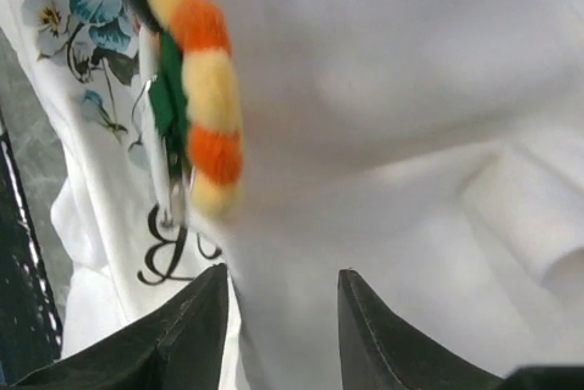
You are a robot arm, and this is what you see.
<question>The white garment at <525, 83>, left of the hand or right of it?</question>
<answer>right</answer>
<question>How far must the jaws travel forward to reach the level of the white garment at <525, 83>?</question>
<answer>approximately 2.1 inches</answer>
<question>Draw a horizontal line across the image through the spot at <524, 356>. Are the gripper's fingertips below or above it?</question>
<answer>above</answer>
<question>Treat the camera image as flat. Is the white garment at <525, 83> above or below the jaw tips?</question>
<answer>above</answer>
